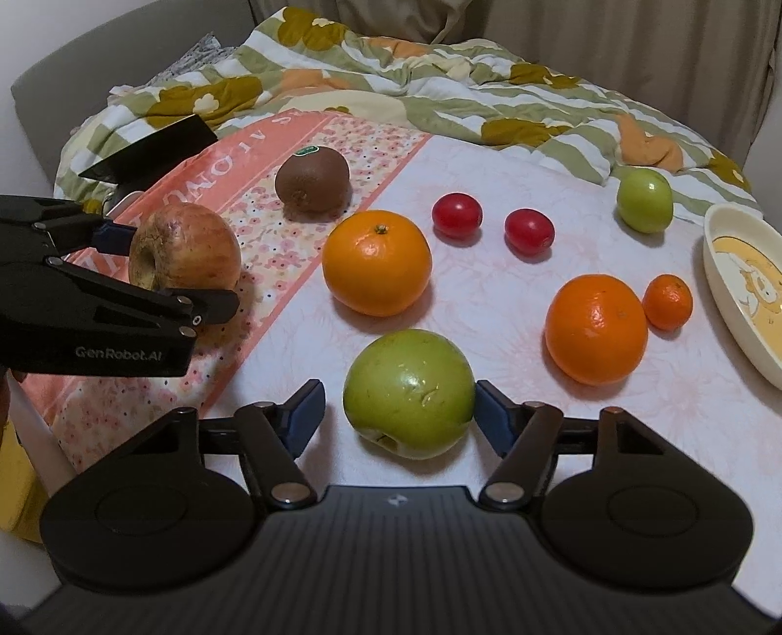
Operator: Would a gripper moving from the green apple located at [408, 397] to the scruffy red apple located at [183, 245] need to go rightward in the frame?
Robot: no
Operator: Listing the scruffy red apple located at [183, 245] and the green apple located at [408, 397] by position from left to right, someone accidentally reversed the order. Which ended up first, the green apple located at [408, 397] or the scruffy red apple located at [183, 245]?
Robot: the green apple
